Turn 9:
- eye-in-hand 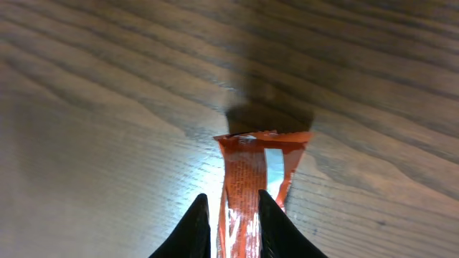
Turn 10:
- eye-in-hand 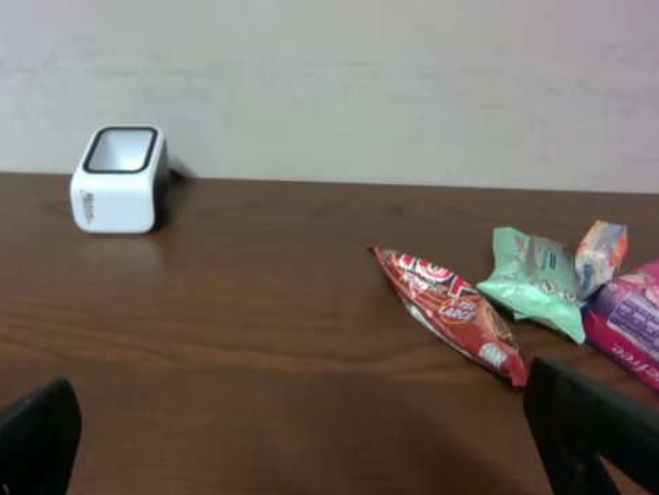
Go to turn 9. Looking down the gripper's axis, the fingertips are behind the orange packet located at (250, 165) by 23 mm.
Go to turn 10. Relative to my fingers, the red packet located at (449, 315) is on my right.
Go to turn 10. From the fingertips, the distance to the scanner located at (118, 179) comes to 421 mm.
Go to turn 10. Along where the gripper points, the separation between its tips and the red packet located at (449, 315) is 218 mm.
